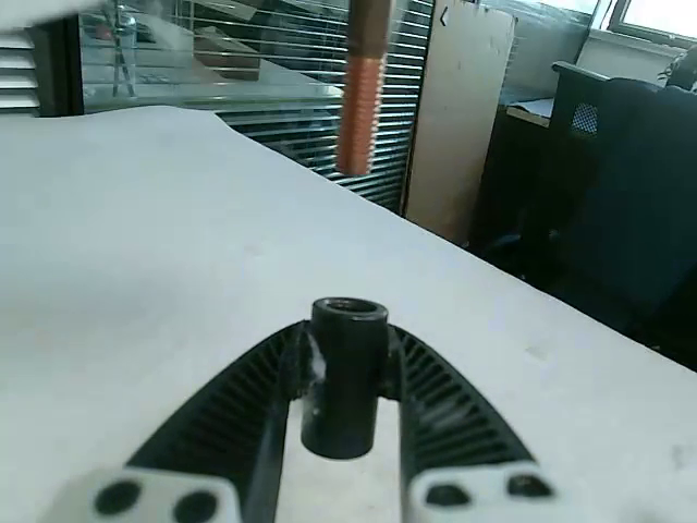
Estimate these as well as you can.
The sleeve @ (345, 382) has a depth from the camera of 12 centimeters.
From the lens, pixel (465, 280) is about 45 centimeters away.
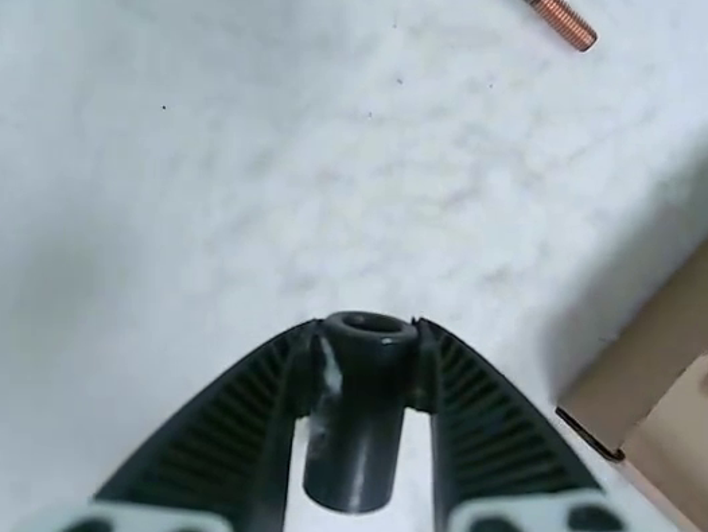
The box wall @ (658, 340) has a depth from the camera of 22 centimeters.
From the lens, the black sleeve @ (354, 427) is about 12 centimeters away.
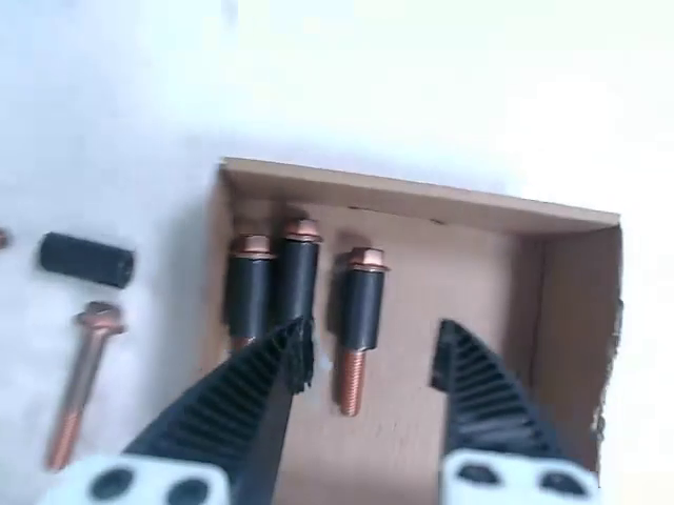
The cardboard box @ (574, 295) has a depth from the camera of 19 centimeters.
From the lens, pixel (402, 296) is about 21 centimeters away.
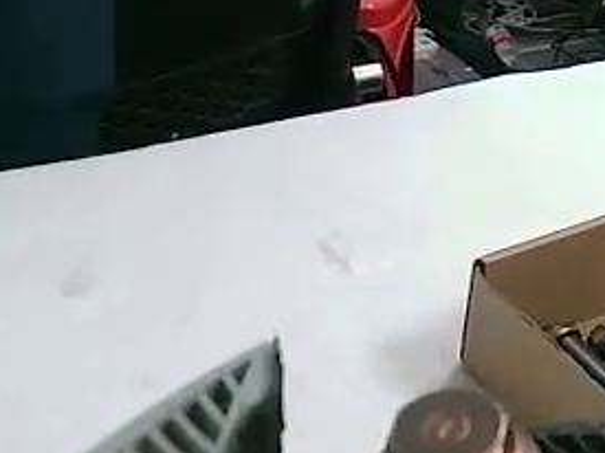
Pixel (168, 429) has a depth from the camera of 11 centimeters.
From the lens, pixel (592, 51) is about 213 centimeters away.
